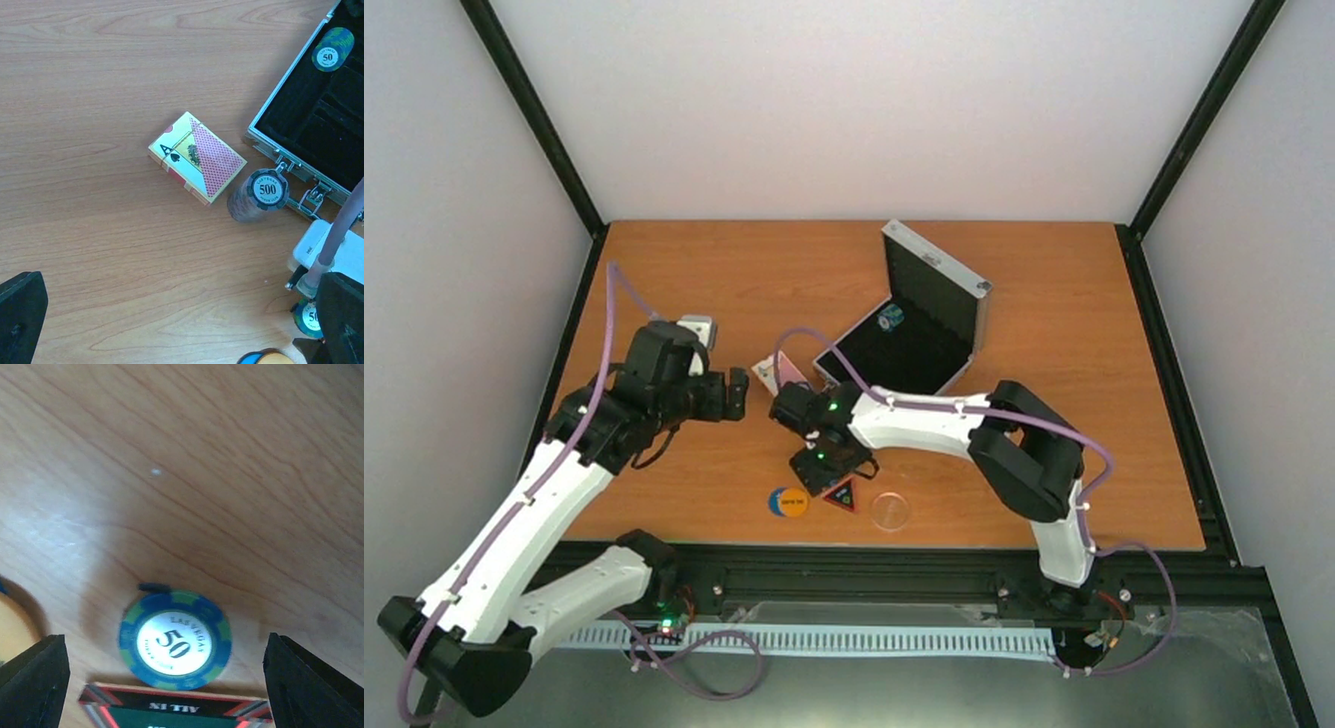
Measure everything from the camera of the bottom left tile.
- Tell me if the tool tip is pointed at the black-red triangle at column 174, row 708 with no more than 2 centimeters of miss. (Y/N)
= N
